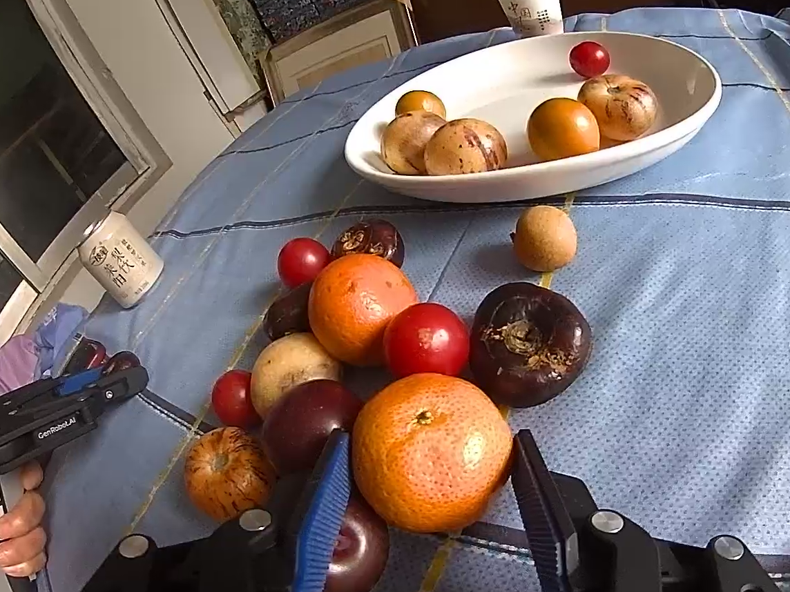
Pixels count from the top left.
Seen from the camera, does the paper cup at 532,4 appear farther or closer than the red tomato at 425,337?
Farther
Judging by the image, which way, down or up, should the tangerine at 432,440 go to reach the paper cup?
Up
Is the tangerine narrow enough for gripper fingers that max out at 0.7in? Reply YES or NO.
NO
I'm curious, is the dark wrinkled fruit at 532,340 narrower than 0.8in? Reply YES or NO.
NO
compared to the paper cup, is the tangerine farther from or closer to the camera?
Closer
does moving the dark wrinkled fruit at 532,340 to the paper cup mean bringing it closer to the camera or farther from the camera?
Farther
